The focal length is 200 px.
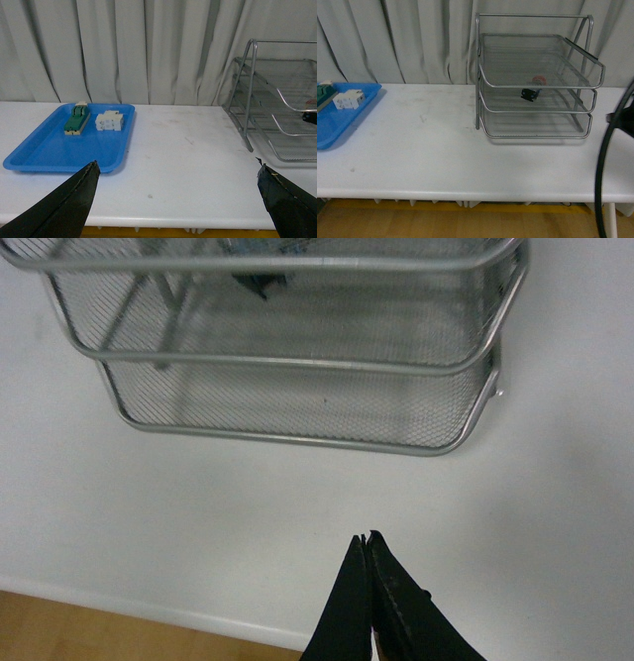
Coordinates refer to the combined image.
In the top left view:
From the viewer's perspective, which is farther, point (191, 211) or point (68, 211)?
point (191, 211)

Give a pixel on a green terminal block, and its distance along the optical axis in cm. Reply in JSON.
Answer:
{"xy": [77, 124], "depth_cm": 57.9}

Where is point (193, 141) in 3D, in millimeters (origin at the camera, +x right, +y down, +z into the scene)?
(99, 57, 559)

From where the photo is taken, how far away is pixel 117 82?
707 millimetres

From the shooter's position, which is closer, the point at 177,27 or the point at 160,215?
the point at 160,215

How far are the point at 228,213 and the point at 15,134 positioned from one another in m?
0.61

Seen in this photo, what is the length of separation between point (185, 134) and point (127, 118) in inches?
7.68

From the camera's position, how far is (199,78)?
2.287 feet

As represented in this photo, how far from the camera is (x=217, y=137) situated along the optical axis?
0.58 metres

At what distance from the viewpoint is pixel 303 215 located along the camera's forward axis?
0.237 feet

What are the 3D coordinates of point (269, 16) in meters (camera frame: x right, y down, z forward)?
(0.324, -0.307, 0.570)

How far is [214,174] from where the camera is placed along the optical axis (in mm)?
453

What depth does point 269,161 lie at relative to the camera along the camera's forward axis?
19.49 inches

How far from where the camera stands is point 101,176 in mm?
441

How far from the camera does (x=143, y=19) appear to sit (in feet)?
1.90

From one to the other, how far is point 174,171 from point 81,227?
15.27 inches

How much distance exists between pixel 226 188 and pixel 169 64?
42.9 cm

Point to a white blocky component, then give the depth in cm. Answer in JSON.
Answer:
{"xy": [109, 121], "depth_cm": 58.2}

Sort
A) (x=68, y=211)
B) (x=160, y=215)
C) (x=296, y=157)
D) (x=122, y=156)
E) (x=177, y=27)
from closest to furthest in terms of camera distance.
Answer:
(x=68, y=211) → (x=160, y=215) → (x=122, y=156) → (x=296, y=157) → (x=177, y=27)
